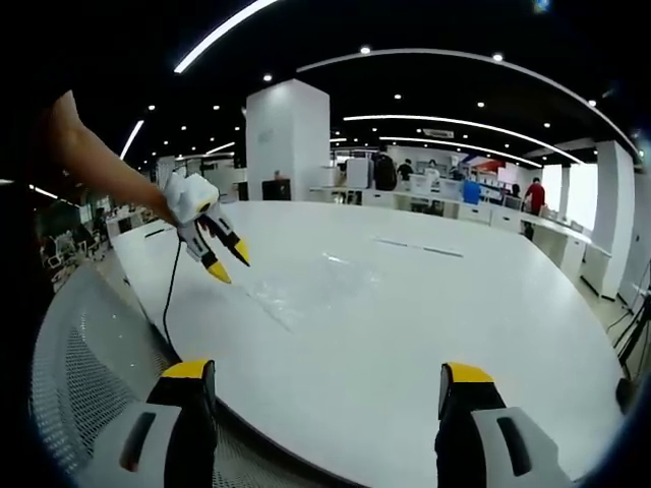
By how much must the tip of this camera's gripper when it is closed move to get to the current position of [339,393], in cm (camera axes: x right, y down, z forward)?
(0.2, 7.9, 6.2)

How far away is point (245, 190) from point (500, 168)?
5717 millimetres

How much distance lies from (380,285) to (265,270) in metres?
0.244

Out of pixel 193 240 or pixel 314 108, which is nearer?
pixel 193 240

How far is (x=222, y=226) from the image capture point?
13.32 inches

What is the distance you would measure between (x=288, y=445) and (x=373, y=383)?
0.110m

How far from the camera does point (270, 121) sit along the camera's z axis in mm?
2536

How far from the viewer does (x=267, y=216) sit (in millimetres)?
1052

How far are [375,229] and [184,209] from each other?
65.1 centimetres

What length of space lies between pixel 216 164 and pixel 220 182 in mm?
590

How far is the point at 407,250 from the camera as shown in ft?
1.862

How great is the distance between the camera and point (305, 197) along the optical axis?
9.590 ft

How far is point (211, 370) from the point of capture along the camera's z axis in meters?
0.088

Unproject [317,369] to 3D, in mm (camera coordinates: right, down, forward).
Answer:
(-9, 122, 222)

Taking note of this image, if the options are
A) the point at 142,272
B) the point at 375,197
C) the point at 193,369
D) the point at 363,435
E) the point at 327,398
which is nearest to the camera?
the point at 193,369

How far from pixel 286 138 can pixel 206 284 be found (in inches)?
107.98

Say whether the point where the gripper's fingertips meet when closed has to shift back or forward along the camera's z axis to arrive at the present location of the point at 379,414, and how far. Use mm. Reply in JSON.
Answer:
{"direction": "forward", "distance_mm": 36}

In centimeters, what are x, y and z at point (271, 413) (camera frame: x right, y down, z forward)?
(-5.3, 14.6, 16.5)

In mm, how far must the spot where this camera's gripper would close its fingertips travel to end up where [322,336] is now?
153

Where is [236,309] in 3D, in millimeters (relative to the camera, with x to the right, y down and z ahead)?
(-146, 78, 325)

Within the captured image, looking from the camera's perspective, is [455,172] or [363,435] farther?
[455,172]

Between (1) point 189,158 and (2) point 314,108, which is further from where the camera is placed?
(1) point 189,158

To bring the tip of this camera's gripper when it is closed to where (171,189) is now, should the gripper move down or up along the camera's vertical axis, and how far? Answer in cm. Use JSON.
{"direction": "up", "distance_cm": 16.0}

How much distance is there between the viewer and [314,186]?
296.5cm

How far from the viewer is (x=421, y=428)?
0.463ft

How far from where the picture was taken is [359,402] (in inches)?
7.05

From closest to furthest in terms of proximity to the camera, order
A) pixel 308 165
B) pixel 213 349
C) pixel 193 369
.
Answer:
1. pixel 193 369
2. pixel 213 349
3. pixel 308 165
